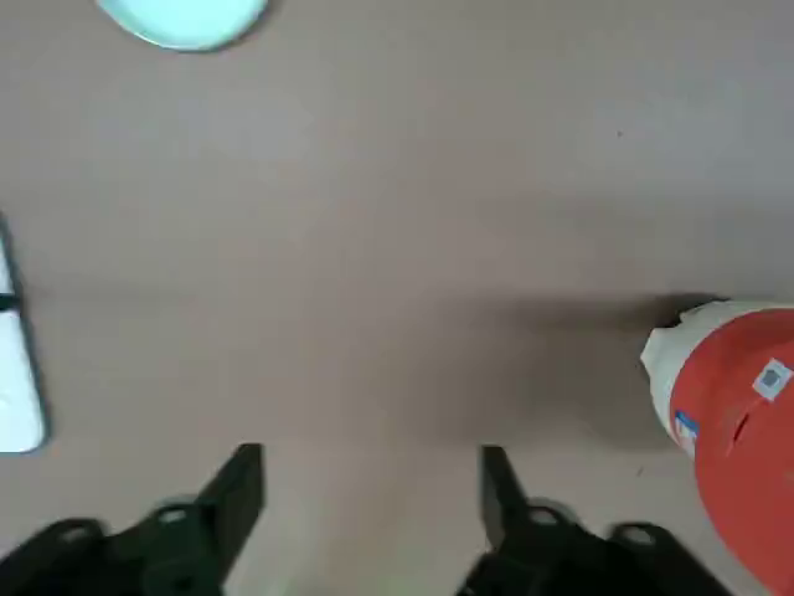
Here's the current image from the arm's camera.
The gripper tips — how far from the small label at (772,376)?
about 356 mm
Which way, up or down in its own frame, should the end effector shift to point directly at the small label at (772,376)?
down
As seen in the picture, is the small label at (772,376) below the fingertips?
no
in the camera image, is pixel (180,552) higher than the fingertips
no
